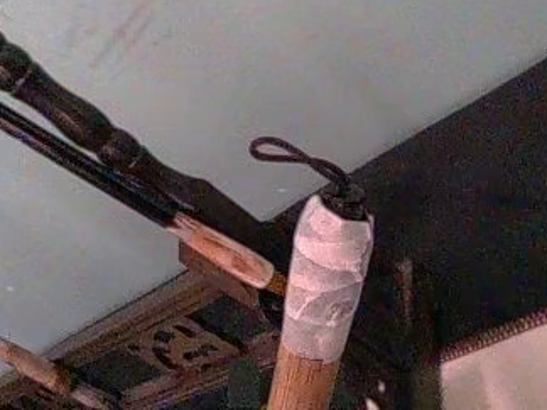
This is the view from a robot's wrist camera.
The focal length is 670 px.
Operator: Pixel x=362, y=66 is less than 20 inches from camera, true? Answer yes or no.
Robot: yes
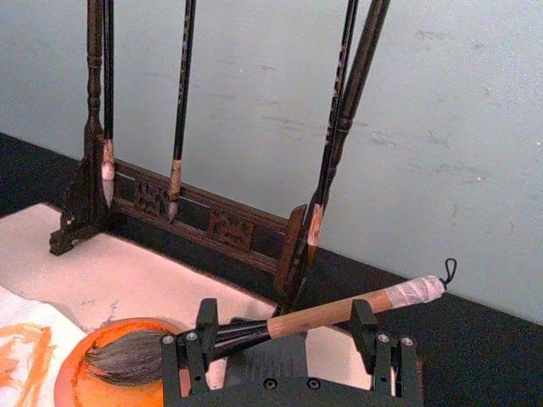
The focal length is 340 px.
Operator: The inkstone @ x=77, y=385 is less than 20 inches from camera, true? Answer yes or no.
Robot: yes
